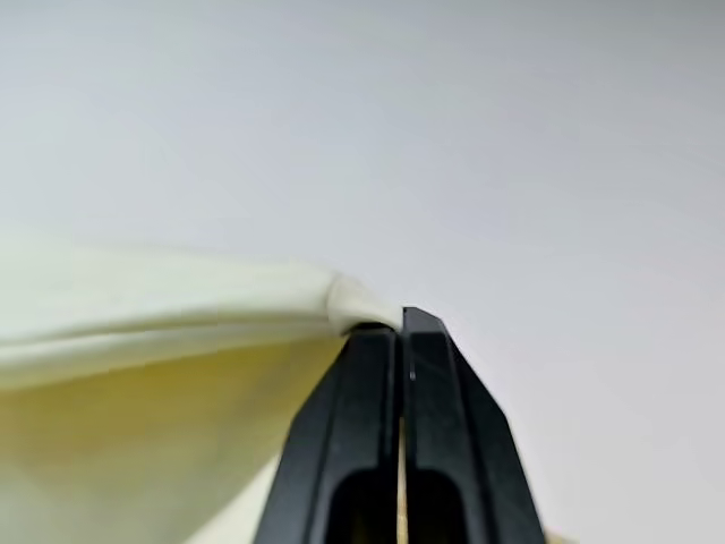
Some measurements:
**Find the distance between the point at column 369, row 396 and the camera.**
Roughly 64 mm.

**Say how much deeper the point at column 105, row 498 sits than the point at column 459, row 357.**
The point at column 105, row 498 is farther by 51 mm.

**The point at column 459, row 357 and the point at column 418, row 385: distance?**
Roughly 12 mm in a straight line.

